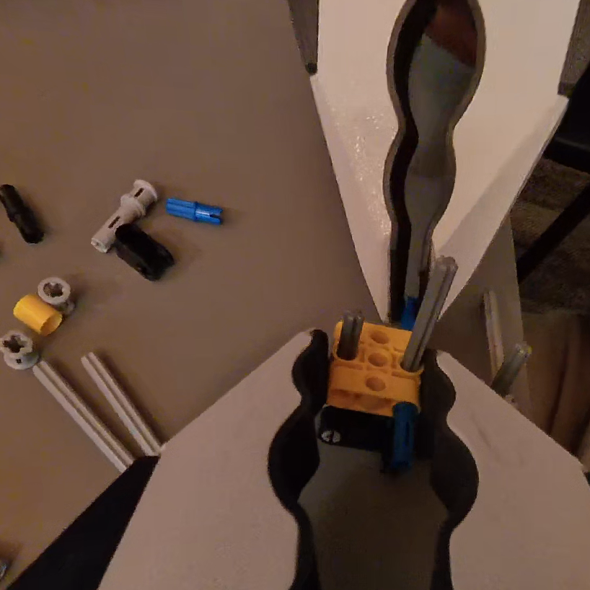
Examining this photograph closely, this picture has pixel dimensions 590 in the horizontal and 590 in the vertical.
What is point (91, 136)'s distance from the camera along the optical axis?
0.199m

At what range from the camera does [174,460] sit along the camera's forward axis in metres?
0.095

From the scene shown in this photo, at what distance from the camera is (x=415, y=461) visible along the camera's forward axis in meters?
0.162

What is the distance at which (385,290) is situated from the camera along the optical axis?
0.155 meters

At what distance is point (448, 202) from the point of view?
0.473ft
